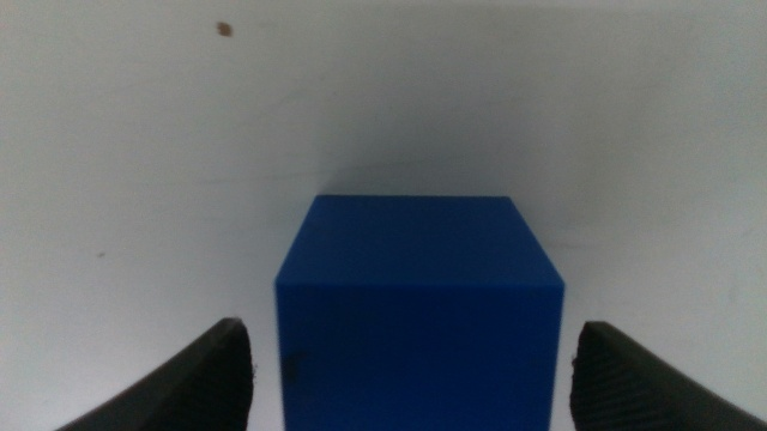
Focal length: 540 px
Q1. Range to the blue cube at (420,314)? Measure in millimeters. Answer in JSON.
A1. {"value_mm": 105}

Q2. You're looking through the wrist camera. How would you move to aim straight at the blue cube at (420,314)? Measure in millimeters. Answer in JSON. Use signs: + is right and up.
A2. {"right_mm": 1, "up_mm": 16}

